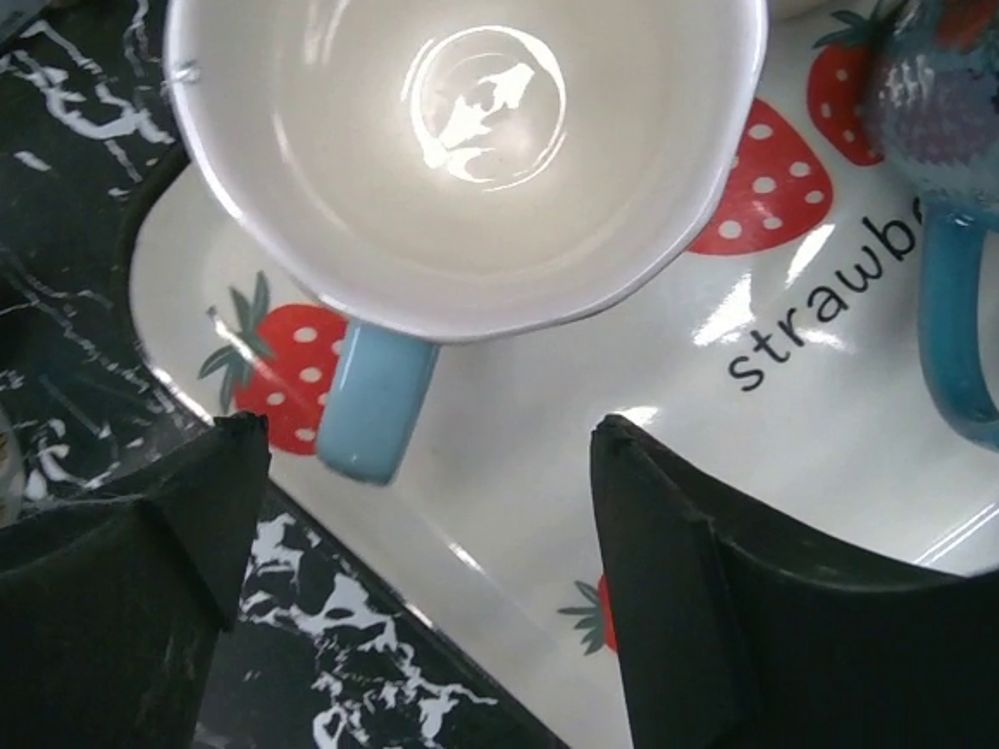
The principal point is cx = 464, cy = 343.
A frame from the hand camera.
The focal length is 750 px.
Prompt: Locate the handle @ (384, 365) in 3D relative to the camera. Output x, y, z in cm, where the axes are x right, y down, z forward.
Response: -1.3, 0.4, 12.6

